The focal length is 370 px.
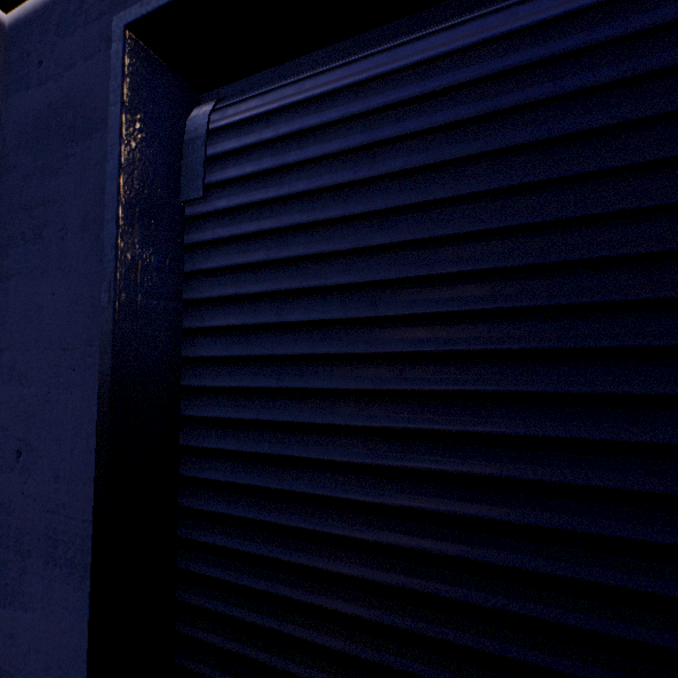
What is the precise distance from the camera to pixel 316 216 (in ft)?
4.92

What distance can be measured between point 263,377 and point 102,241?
35.7 inches

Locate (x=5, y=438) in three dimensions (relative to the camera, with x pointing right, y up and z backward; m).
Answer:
(-1.59, -0.48, -1.79)

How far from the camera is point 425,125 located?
1334 millimetres

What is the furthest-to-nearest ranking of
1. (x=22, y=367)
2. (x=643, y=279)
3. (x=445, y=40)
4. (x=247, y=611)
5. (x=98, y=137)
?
1. (x=22, y=367)
2. (x=98, y=137)
3. (x=247, y=611)
4. (x=445, y=40)
5. (x=643, y=279)

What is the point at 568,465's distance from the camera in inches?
43.0

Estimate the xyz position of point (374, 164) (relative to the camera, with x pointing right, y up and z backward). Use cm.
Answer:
(14, 68, -141)

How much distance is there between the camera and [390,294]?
1.35 metres

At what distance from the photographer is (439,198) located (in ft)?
4.26

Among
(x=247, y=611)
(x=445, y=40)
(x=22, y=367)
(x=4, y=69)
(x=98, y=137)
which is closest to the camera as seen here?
(x=445, y=40)

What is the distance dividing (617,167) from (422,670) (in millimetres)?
1730

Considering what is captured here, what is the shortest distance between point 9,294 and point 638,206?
8.68ft

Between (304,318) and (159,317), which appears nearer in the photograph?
(304,318)

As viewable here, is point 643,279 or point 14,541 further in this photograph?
point 14,541

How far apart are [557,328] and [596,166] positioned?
1.68ft

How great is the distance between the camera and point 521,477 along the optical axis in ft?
3.75

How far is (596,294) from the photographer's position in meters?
1.09

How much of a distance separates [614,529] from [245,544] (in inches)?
52.1

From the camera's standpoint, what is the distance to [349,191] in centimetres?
144

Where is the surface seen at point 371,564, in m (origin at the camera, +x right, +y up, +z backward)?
(0.12, -0.81, -1.32)

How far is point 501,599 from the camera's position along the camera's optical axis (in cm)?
115

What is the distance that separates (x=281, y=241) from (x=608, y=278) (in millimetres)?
1180
